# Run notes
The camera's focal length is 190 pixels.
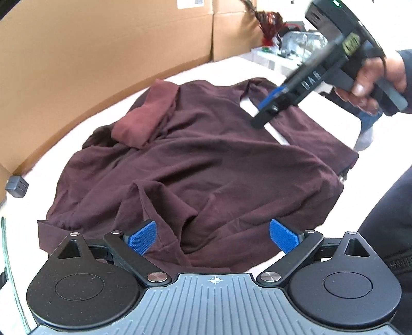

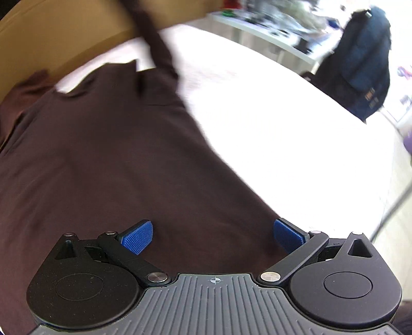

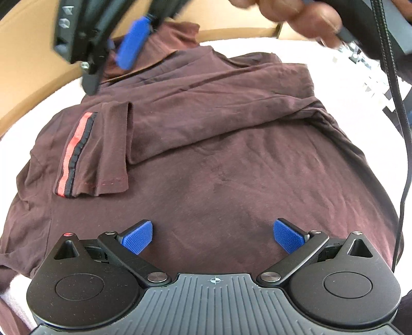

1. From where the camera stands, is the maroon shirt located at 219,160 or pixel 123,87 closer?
The maroon shirt located at 219,160.
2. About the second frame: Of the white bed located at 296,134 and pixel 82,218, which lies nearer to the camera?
Pixel 82,218.
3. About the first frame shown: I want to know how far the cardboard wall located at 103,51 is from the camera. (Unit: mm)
309 mm.
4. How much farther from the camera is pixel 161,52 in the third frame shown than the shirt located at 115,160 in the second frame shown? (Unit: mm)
40 mm.
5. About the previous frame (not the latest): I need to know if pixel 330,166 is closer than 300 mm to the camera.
Yep.
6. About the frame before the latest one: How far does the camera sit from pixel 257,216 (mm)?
148 mm.
